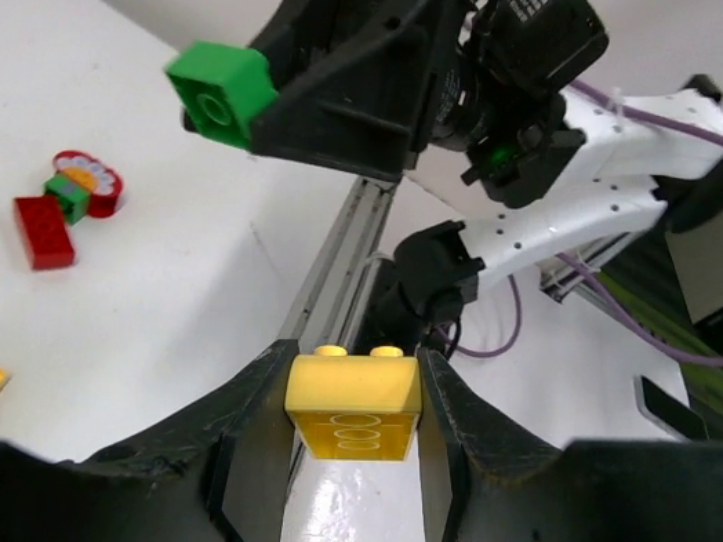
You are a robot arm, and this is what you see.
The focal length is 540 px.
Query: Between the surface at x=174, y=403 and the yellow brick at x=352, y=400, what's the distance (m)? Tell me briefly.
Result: Close to 0.367m.
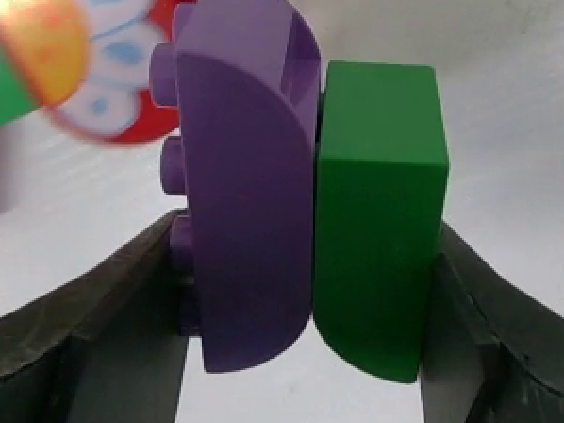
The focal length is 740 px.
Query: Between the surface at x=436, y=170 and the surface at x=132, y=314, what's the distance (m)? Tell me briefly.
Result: Close to 0.048m.
